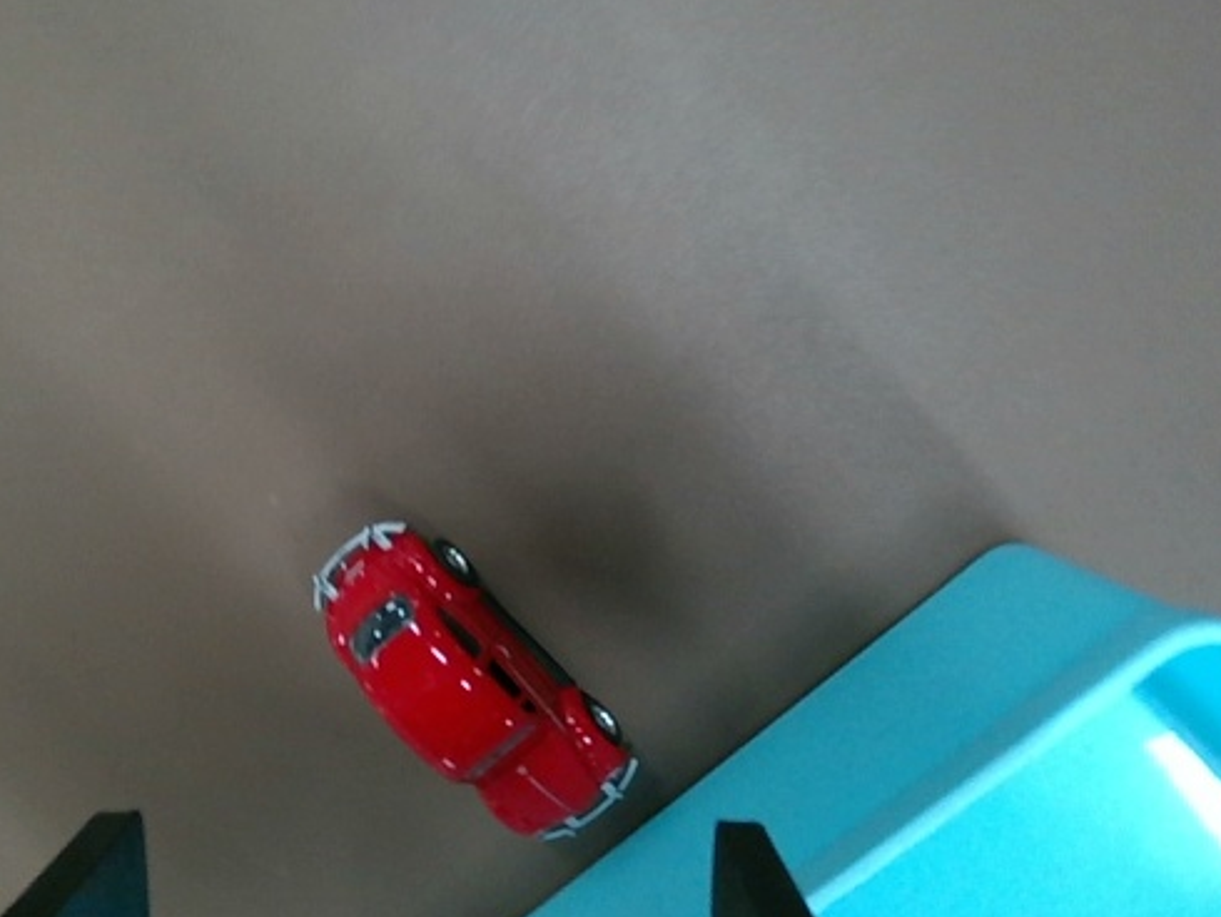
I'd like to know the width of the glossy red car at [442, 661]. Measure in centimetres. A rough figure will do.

5

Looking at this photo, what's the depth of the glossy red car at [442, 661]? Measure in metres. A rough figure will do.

0.27

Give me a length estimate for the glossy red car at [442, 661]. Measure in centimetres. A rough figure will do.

11

